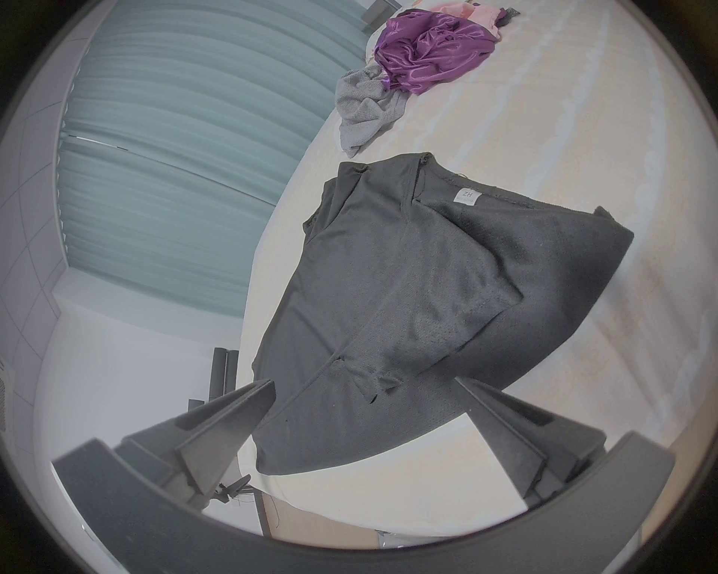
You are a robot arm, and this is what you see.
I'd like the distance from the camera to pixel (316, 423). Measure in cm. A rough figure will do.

Maybe 20 cm.

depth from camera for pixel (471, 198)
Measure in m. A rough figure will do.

0.13 m.

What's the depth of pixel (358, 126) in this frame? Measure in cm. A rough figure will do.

Approximately 29 cm.

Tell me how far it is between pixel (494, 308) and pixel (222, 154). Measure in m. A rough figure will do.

The distance is about 1.77 m.

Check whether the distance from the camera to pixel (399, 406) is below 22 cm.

Yes.

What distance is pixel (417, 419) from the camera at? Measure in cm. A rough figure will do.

Roughly 11 cm.

